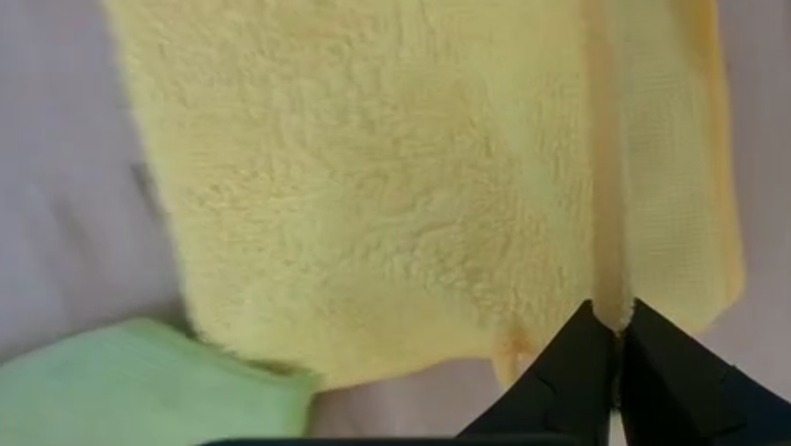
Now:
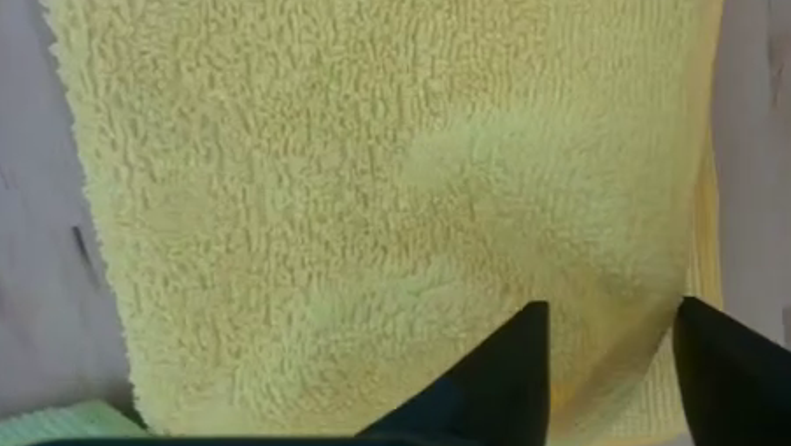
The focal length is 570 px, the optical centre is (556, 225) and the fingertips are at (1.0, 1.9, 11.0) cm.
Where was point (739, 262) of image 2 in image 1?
[755, 172]
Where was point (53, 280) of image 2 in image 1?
[115, 210]
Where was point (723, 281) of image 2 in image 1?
[737, 194]
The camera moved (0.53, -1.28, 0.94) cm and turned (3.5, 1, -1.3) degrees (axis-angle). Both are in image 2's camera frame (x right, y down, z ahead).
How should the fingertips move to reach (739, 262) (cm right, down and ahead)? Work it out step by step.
In image 1: (755, 172)
Lens distortion: small
Without the rotation = (755, 172) rotated by (-3.5, -1, 1.3) degrees = (744, 212)
Shift in y = 212 - 262 = -50 px
Pixels from centre = 212 - 225 = -13 px
Depth = (focal length * move down - pixels from centre * move ahead) / shift = (570 * (-1.28) - (-13) * 0.94) / (-50) = (-729.6 - (-12.22)) / (-50) = -717.38 / (-50) = 14.3 cm
Right of the camera = (x - centre x) * depth / focal length = (739 - 556) * 14.3 / 570 = 4.6 cm
Down from the camera = (y - centre y) * depth / focal length = (262 - 225) * 14.3 / 570 = 0.9 cm
Offset = (right, down, depth) - fingertips = (4.6, 0.9, 14.3) - (1.0, 1.9, 11.0) = (3.6, -1.0, 3.3) cm
Between the fingers? no
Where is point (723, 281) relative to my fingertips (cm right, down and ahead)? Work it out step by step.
In image 1: (737, 194)
Lens distortion: small
Without the rotation = (737, 194) rotated by (-3.5, -1, 1.3) degrees = (726, 233)
Shift in y = 233 - 281 = -48 px
Pixels from centre = 233 - 225 = 8 px
Depth = (focal length * move down - pixels from centre * move ahead) / shift = (570 * (-1.28) - 8 * 0.94) / (-48) = (-729.6 - 7.52) / (-48) = -737.12 / (-48) = 15.4 cm
Right of the camera = (x - centre x) * depth / focal length = (723 - 556) * 15.4 / 570 = 4.5 cm
Down from the camera = (y - centre y) * depth / focal length = (281 - 225) * 15.4 / 570 = 1.5 cm
Offset = (right, down, depth) - fingertips = (4.5, 1.5, 15.4) - (1.0, 1.9, 11.0) = (3.5, -0.4, 4.4) cm
Between the fingers? no
